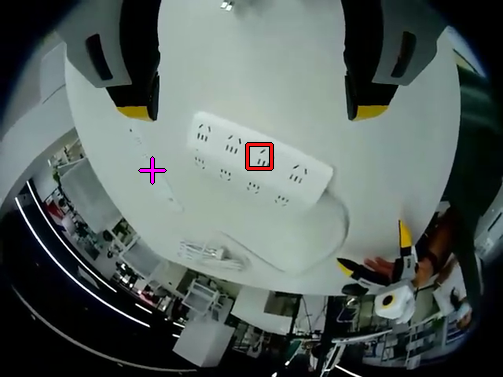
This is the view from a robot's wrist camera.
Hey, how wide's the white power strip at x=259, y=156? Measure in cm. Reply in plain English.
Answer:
From the image, the width of the white power strip at x=259, y=156 is estimated at 7.2 centimeters.
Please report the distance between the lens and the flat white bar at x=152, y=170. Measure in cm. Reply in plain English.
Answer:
The distance between the lens and the flat white bar at x=152, y=170 is 34.9 centimeters.
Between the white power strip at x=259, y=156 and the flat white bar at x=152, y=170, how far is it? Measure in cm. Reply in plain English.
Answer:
The real-world distance between the flat white bar at x=152, y=170 and the white power strip at x=259, y=156 is approximately 28.4 centimeters.
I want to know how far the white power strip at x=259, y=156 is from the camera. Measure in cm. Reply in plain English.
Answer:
From where the picture was taken, the white power strip at x=259, y=156 is about 21.0 centimeters away.
